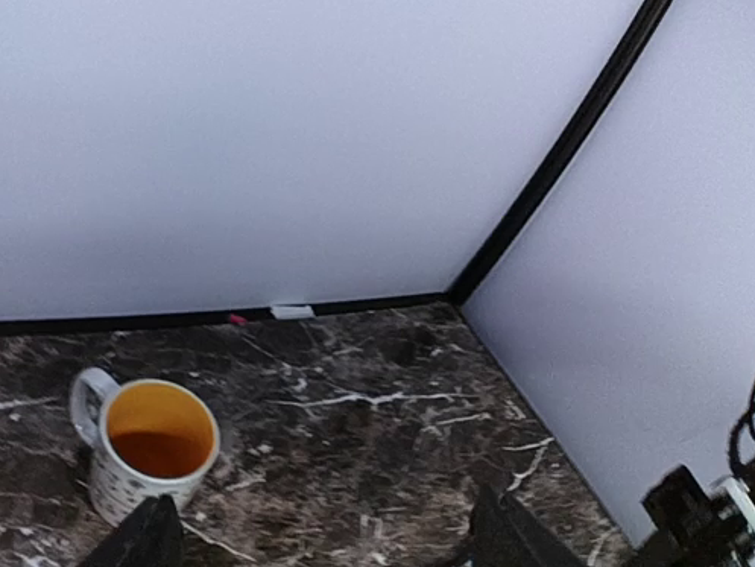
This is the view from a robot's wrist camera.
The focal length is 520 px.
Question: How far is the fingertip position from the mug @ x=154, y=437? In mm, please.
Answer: approx 360 millimetres

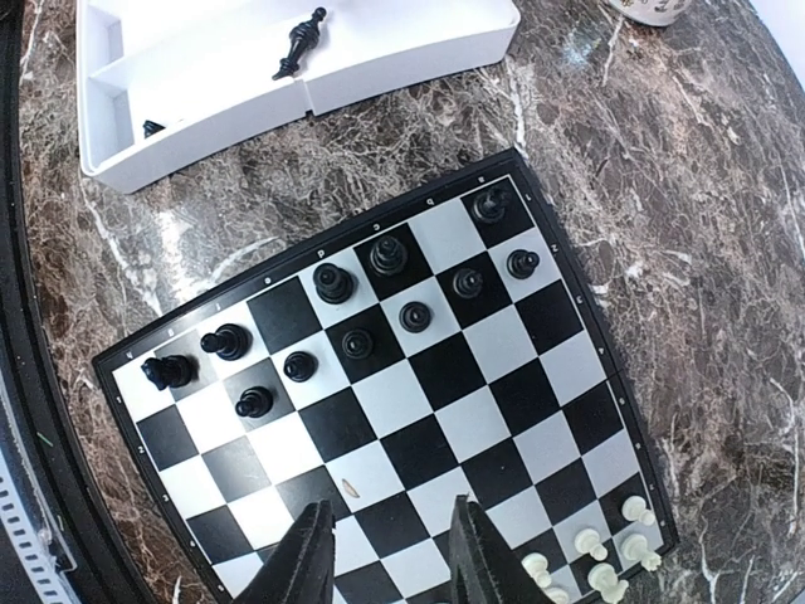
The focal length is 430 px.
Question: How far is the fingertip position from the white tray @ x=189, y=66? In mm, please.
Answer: approx 293 millimetres

